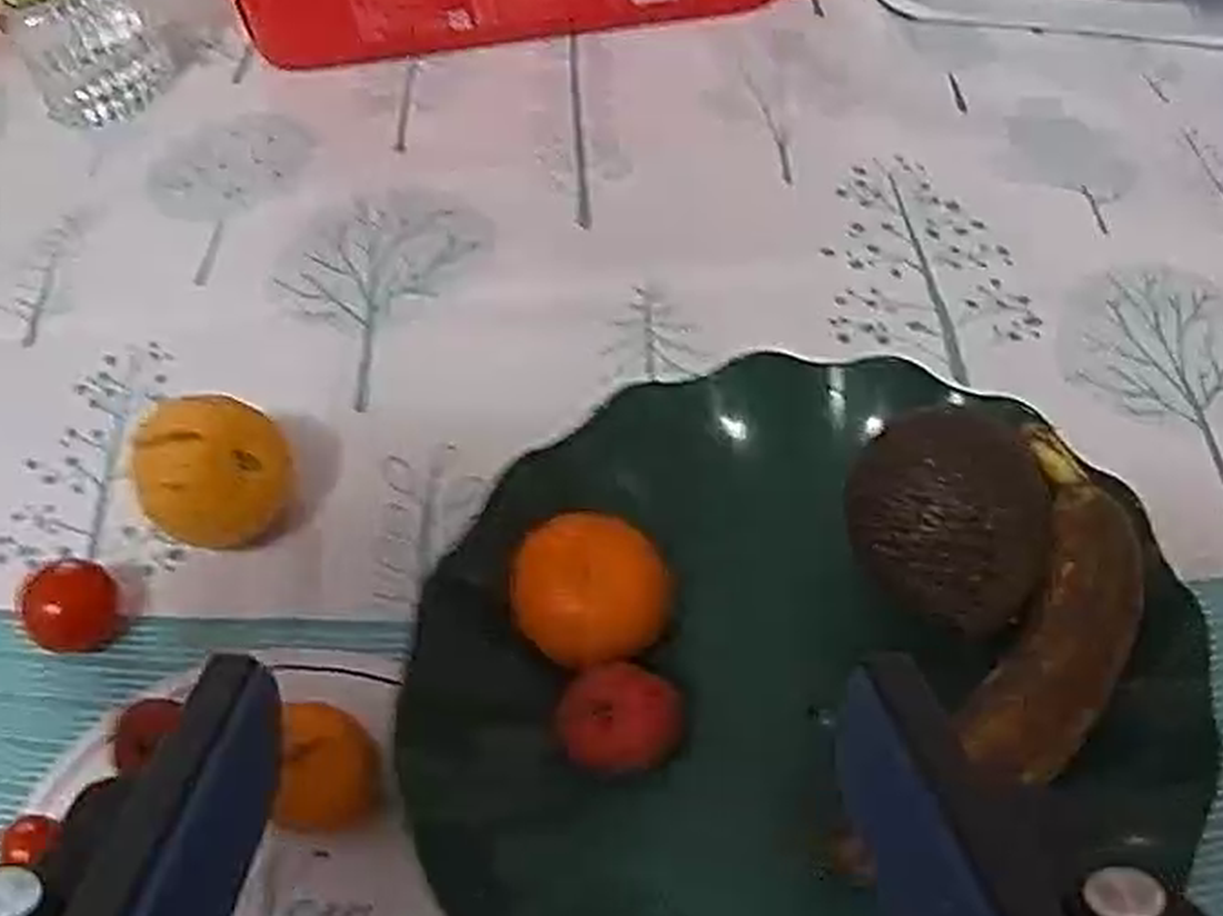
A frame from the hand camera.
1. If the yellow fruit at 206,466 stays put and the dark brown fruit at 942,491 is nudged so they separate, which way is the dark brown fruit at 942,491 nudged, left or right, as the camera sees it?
right
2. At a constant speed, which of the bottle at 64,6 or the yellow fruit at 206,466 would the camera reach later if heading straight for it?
the bottle
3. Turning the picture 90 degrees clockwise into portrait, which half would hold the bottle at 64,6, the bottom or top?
top
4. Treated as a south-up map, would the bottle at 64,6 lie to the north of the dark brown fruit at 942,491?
no
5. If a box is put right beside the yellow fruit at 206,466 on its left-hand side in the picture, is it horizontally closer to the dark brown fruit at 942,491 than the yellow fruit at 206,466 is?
no
